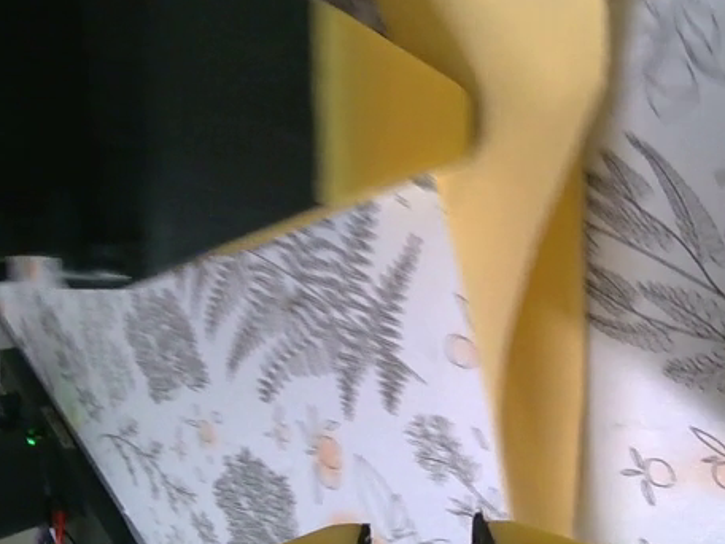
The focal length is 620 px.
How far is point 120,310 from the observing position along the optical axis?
0.307 meters

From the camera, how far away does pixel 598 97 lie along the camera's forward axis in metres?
0.117

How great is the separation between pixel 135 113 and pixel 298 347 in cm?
9.9

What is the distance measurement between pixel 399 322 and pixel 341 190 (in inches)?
2.28

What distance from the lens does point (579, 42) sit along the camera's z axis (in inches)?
4.61

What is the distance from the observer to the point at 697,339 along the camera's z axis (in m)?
0.107

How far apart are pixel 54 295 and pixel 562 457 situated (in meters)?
0.338

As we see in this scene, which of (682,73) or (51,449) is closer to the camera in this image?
(682,73)

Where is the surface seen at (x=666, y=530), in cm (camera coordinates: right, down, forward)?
(6.0, 5.1, 11.3)

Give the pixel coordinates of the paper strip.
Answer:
(539, 296)

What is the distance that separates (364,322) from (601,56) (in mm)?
92

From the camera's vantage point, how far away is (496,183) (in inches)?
5.28

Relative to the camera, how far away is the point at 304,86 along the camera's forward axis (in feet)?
0.369

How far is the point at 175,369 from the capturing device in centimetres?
26.9

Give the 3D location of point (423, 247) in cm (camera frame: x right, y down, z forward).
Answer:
(1.5, -0.6, 15.5)

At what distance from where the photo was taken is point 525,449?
131mm

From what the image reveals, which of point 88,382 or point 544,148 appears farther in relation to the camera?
point 88,382

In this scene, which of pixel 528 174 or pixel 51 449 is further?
pixel 51 449
